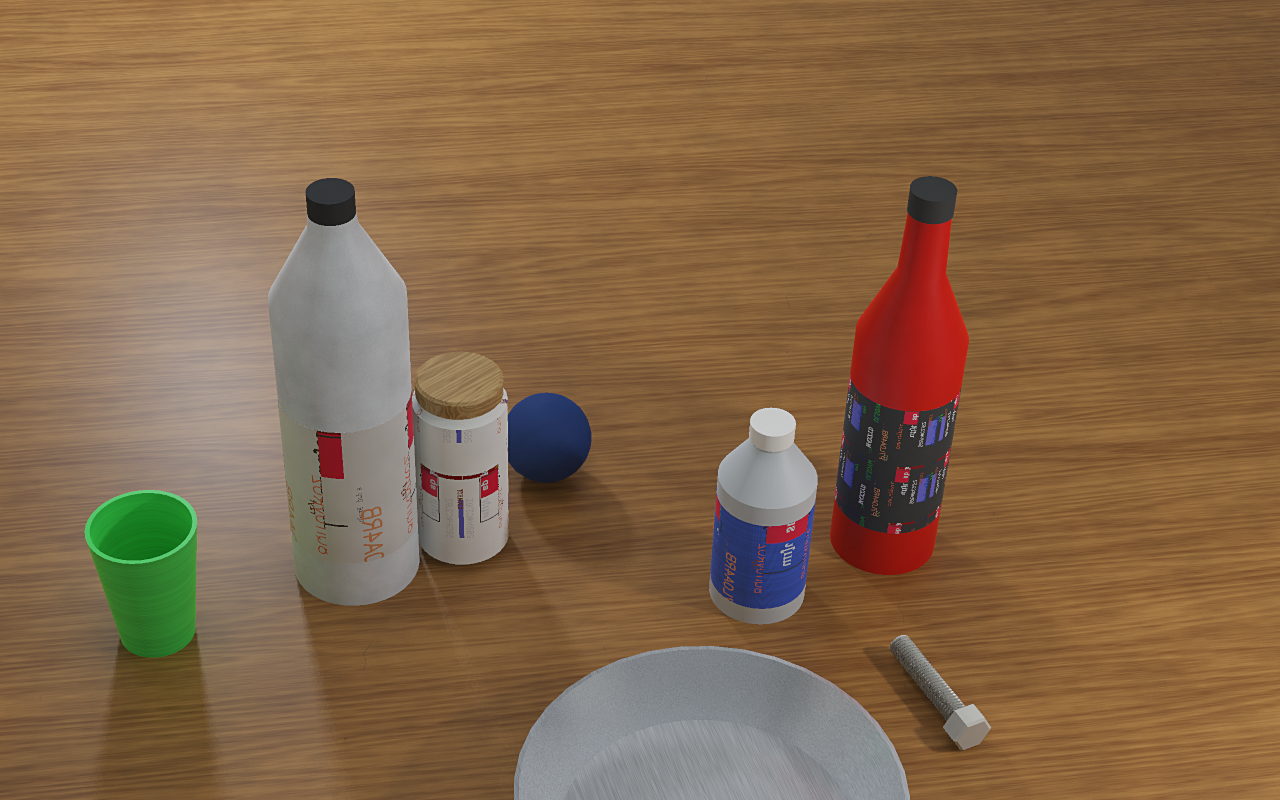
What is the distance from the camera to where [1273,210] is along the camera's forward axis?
1.83 meters

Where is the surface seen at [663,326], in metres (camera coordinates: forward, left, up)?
(1.663, -0.019, 0.061)

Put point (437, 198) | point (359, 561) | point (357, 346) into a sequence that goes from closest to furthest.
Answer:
point (357, 346), point (359, 561), point (437, 198)

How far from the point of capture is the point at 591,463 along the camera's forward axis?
4.998 feet

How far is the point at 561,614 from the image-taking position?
4.581ft

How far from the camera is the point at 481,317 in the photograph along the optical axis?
1.66 meters

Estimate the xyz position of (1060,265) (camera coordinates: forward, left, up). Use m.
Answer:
(1.752, -0.365, 0.117)

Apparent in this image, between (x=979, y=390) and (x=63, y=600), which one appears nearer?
(x=63, y=600)

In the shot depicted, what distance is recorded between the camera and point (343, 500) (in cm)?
133.5

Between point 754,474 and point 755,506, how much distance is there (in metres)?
0.02

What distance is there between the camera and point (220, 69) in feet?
6.46

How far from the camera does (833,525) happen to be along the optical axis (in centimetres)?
145.2

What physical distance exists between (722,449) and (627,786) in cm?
34.6

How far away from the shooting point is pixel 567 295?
66.63 inches

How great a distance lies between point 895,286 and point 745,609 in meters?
0.25

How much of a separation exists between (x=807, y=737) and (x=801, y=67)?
0.90 meters

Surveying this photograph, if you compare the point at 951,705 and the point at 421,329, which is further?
the point at 421,329
